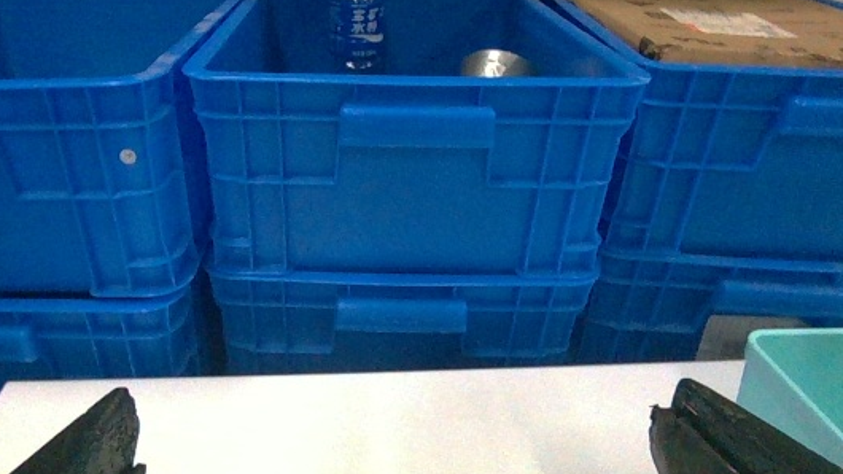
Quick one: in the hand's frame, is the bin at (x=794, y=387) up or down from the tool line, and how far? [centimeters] Down 15.3 centimetres.
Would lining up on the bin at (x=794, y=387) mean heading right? Yes.
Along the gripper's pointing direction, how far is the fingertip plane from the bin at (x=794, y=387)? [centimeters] About 16.6 centimetres.
